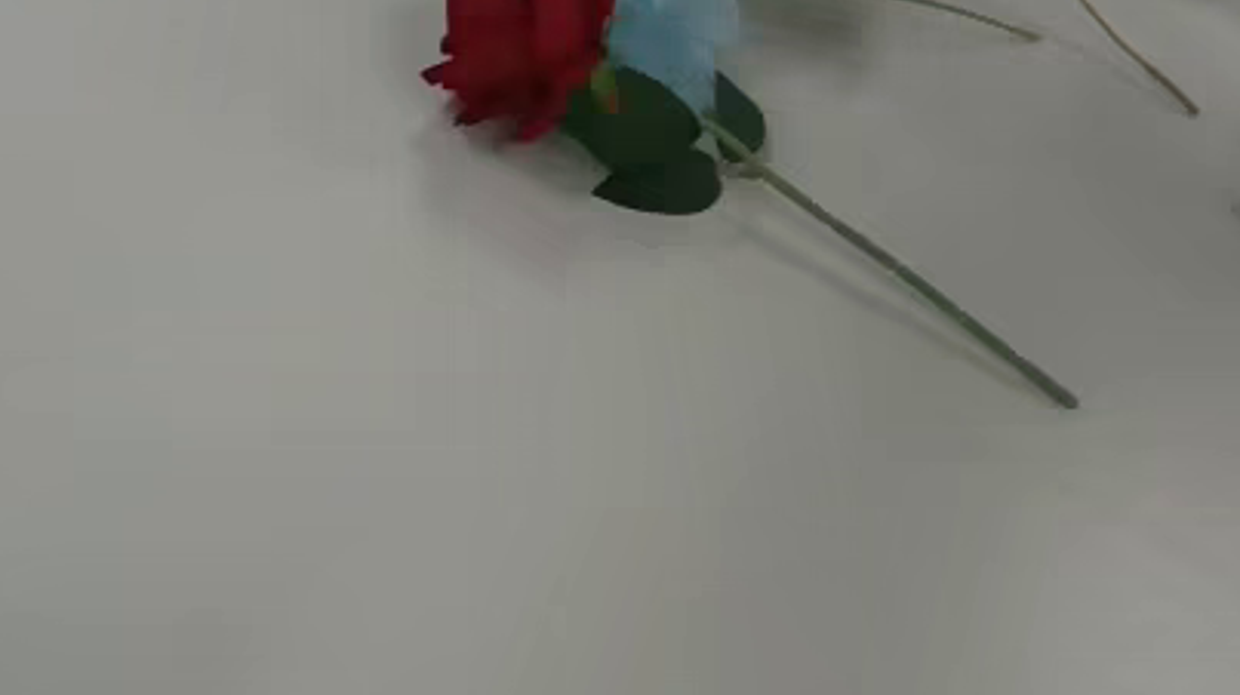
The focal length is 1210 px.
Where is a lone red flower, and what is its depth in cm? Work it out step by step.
Position in the image: (530, 29)
Endpoints: (448, 5), (602, 50)
Span in the image = √((602 − 448)² + (50 − 5)²) = 160 px
Actual span ≈ 6.2 cm
Distance = focal length × actual span ÷ span in the image = 1210 × 6.2 ÷ 160 = 46.9 cm
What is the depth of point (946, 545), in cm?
46.6
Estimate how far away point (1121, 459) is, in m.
0.507
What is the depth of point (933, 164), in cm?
57.5
